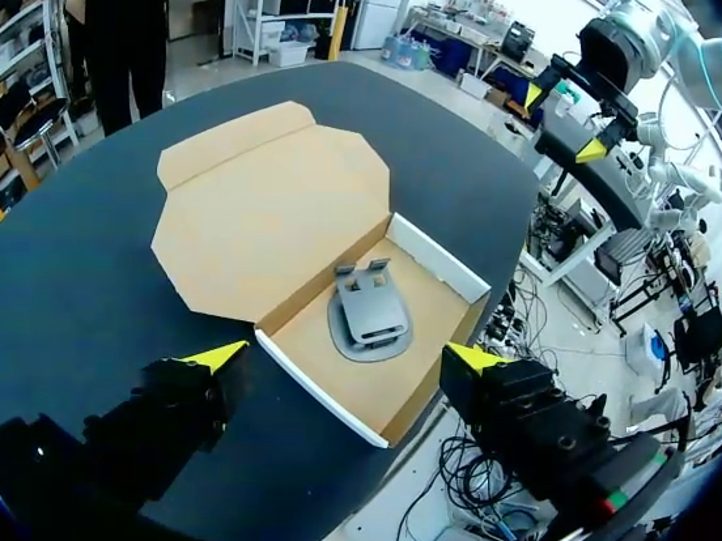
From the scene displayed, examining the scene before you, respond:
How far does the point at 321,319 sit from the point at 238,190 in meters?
0.146

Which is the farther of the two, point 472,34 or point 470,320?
point 472,34

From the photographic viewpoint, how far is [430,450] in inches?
31.05

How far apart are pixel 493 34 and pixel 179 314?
4982mm

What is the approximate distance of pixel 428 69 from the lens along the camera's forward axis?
3322mm

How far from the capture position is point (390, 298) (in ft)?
0.874

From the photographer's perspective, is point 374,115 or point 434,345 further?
point 374,115

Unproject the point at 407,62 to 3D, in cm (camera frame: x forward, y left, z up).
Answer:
(292.5, -67.4, 280.0)

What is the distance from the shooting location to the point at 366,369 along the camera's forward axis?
0.244m

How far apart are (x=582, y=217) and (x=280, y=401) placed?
2155 mm

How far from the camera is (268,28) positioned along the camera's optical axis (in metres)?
1.941

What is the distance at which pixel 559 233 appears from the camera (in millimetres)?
1563

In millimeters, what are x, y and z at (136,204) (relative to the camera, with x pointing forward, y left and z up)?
(270, 298, 81)

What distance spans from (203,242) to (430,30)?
493.4cm

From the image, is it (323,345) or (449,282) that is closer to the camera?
(323,345)

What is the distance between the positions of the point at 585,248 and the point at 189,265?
65.75 inches

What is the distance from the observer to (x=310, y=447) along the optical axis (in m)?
0.198

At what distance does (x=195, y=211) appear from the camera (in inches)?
8.18

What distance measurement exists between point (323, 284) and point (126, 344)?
0.711 feet

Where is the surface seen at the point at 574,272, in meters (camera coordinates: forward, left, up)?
(1.333, -1.322, -0.044)

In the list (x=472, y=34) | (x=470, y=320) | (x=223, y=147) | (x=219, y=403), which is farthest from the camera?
(x=472, y=34)

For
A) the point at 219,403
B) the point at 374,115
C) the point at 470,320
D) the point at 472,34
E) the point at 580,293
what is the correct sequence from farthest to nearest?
the point at 472,34, the point at 580,293, the point at 374,115, the point at 470,320, the point at 219,403

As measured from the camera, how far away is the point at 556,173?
3.451 feet
